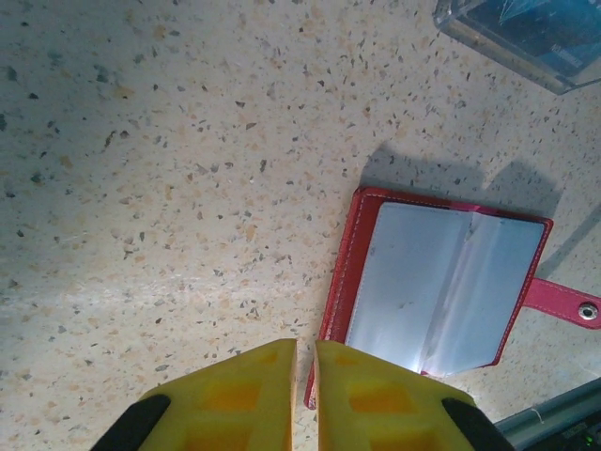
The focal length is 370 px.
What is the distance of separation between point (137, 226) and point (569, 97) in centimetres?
23.4

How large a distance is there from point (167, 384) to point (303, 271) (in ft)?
0.289

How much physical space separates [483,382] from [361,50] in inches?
9.62

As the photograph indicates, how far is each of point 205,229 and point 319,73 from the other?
0.067m

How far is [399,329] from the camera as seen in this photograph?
0.178 meters

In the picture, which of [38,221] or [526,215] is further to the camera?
[526,215]

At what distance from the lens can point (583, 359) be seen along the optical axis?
347 mm

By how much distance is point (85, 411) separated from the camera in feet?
0.408

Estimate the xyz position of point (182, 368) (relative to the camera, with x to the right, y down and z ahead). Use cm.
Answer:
(-4.5, 5.4, 13.8)

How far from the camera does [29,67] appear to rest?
9.0cm

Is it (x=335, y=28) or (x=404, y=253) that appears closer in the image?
(x=335, y=28)

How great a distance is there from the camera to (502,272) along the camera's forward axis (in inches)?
8.22

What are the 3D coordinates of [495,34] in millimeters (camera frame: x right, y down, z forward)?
(81, -79, 150)

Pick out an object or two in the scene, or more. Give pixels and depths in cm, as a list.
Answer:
- desk [141,141]: 10.7 cm

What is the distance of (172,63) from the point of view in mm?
105

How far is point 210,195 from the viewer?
123 millimetres

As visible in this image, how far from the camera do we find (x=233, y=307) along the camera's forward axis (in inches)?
5.52

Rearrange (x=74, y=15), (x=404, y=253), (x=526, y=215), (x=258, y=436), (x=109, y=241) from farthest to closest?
1. (x=526, y=215)
2. (x=404, y=253)
3. (x=109, y=241)
4. (x=74, y=15)
5. (x=258, y=436)
